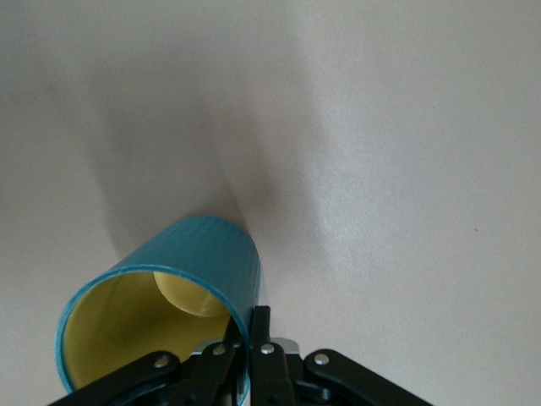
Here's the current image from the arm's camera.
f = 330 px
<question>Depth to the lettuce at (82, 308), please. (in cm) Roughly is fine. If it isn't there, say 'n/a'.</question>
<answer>n/a</answer>
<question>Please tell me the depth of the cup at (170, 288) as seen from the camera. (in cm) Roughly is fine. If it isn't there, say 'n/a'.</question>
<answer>22</answer>
